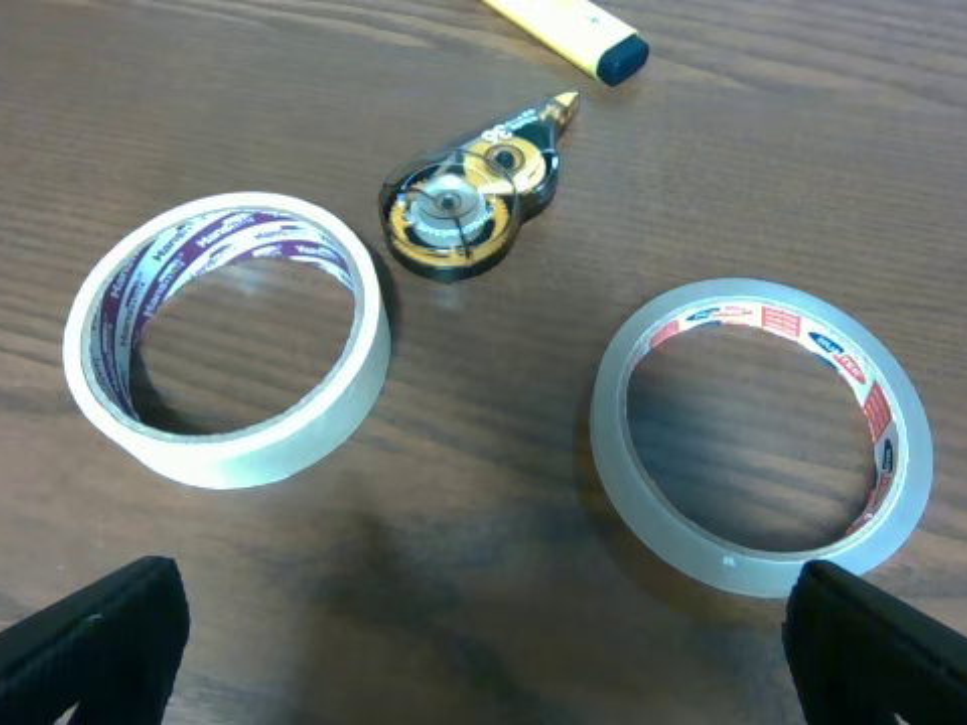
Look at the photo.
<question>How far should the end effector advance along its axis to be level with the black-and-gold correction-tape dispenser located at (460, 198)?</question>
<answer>15.2 cm.</answer>
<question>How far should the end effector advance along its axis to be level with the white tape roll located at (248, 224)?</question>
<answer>14.1 cm.</answer>
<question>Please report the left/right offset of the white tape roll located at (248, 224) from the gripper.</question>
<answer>7.5 cm to the left.</answer>
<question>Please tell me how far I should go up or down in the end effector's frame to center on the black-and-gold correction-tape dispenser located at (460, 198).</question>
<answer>2.5 cm up.</answer>
